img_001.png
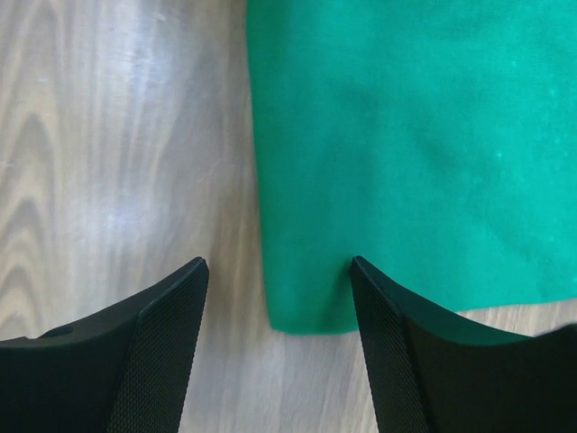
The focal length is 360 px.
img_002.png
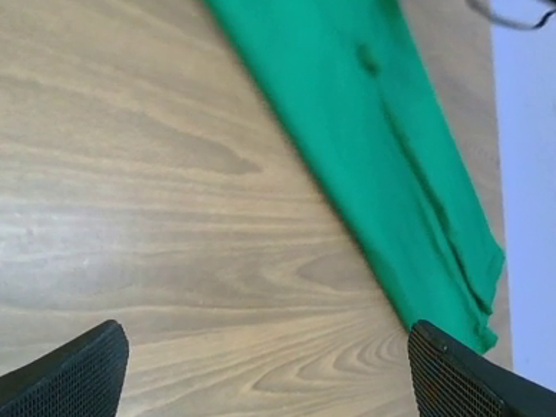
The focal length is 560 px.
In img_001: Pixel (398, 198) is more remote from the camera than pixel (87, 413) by 99 mm.
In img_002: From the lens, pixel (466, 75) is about 723 mm away.
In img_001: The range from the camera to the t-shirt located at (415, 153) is 164 mm.
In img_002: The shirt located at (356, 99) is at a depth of 448 mm.
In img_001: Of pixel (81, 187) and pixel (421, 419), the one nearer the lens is pixel (421, 419).
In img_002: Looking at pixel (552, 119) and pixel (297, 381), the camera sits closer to pixel (297, 381).
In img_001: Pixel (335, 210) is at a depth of 163 mm.
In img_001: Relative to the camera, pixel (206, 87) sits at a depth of 153 mm.
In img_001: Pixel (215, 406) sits 170 mm from the camera.
